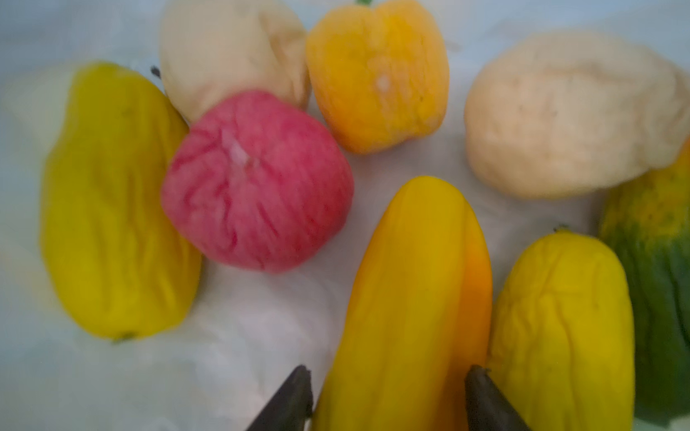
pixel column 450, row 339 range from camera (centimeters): 8
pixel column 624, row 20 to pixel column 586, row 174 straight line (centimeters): 17
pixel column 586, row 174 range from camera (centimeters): 9
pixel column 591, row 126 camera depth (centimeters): 8
